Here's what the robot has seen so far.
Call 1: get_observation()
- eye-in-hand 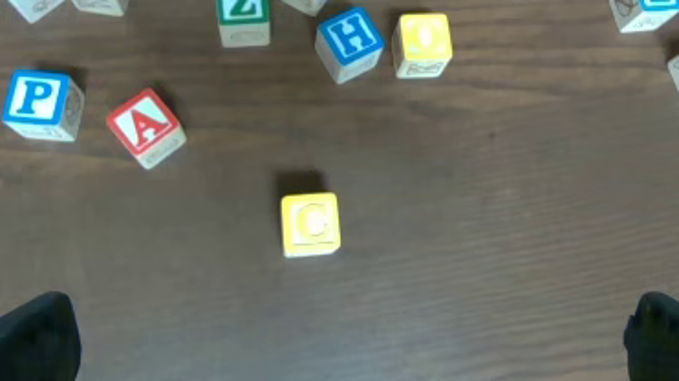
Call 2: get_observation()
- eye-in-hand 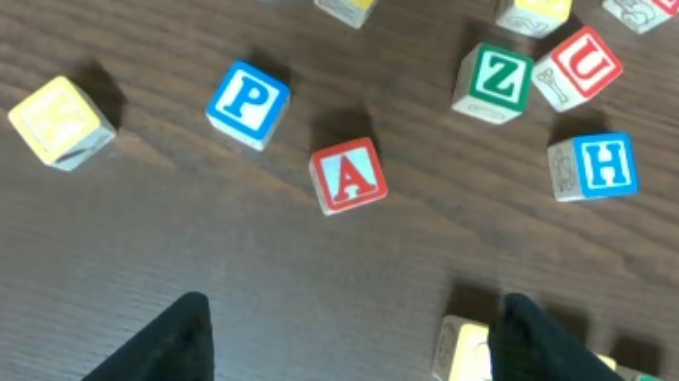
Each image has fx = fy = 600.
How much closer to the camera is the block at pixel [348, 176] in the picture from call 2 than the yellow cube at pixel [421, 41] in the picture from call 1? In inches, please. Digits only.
3
